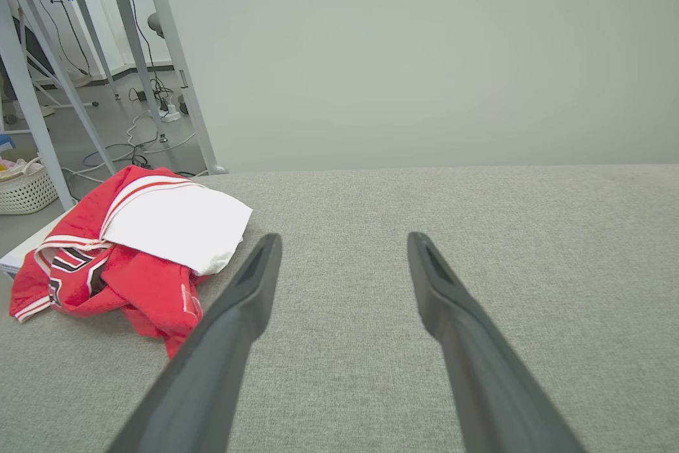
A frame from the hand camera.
Give me the width of the white sleeve cloth located at <180, 223>, please. Answer: ~10.2cm.
What's the 3D distance the laundry basket located at <20, 194> to the white sleeve cloth located at <180, 223>? Answer: ~118.0cm.
Please tell me the depth of the garment located at <86, 276> as seen from the camera. Answer: ~24.3cm.
